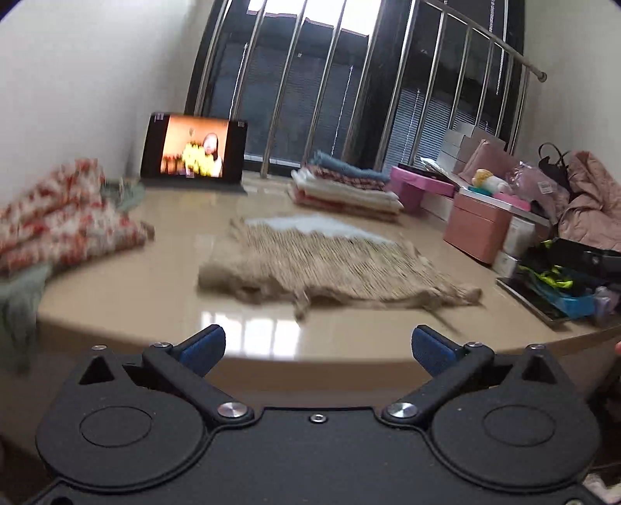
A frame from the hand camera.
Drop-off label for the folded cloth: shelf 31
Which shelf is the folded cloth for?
The folded cloth is for shelf 31.
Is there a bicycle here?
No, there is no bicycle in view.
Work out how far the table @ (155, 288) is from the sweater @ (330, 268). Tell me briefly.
About 22.5 cm apart.
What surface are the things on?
They are on a shiny beige surface in front of a barred window.
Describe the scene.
A beige cloth lies spread out on a glossy surface, with a folded stack of fabric behind it and a patterned red and white cloth on the left. A lit screen stands near the back, and boxes, bags and other items are piled on the right. The dark gripper is at the bottom of the view.
